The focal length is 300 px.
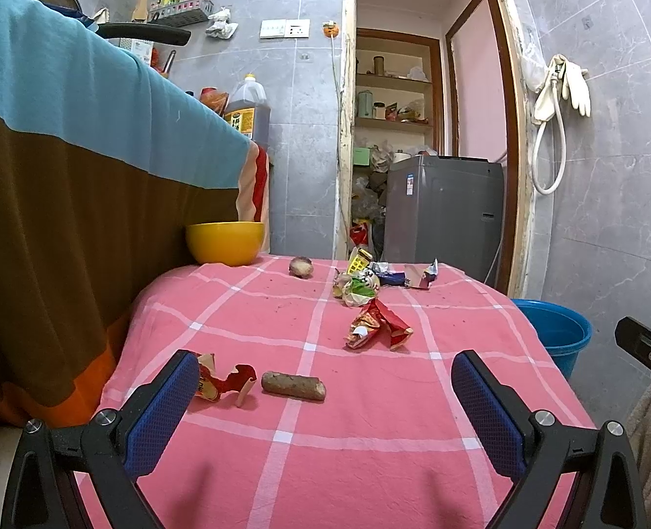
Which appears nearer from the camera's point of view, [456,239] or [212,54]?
[212,54]

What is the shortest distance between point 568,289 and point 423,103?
188.3cm

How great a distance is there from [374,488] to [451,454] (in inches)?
1.89

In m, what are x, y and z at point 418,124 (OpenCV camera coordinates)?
(0.717, -1.080, 2.067)

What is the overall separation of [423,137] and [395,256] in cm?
118.2

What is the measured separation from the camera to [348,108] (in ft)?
2.89

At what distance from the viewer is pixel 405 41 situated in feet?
6.09

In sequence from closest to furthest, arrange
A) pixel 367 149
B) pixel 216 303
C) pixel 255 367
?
pixel 255 367
pixel 216 303
pixel 367 149

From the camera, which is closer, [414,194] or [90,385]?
[90,385]

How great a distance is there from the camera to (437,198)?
1293 millimetres

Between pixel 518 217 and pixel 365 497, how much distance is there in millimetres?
1172

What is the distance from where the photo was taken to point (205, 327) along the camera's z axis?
0.25 metres

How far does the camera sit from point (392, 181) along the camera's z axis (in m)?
1.63

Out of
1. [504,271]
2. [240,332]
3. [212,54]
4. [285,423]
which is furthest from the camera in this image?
[504,271]

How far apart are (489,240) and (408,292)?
3.917 feet

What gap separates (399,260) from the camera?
1.54m

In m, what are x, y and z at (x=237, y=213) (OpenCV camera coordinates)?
(-0.198, -0.115, 0.648)

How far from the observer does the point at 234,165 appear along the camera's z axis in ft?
1.80

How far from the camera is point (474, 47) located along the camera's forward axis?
1.40 metres

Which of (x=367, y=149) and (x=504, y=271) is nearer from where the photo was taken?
(x=504, y=271)

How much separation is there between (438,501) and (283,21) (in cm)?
120.8

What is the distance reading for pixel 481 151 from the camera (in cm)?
155.3

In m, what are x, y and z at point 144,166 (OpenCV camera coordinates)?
(-0.186, -0.102, 0.257)
